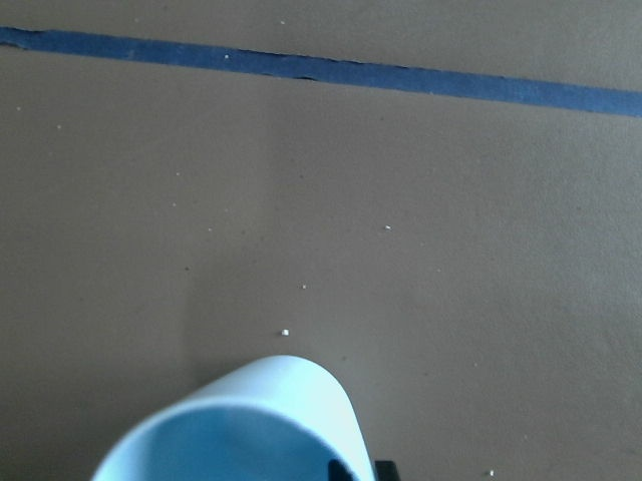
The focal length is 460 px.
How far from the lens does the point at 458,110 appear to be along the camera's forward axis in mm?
190

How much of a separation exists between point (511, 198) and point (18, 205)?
8.19 inches

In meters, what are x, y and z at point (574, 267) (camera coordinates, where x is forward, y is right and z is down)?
(0.187, 0.102, 0.011)

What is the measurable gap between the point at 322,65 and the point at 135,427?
0.171 meters

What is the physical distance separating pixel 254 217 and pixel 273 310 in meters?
0.039

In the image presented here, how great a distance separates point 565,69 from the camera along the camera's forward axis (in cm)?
18.8

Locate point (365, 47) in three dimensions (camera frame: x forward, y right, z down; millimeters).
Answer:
(192, 18, -80)

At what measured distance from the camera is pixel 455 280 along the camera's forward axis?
0.621 ft

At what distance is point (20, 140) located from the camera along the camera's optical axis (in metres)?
0.200

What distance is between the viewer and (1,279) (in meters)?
0.200

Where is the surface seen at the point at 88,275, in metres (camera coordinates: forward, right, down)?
(0.197, -0.099, 0.015)

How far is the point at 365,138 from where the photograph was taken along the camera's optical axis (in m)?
0.192

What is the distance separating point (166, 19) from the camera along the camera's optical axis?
0.648 ft

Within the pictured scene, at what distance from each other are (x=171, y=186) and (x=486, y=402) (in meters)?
0.158

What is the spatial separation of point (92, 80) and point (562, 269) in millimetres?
211

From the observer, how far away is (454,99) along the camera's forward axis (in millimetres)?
190

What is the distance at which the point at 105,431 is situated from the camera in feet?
0.642

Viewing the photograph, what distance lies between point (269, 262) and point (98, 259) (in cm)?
7.3
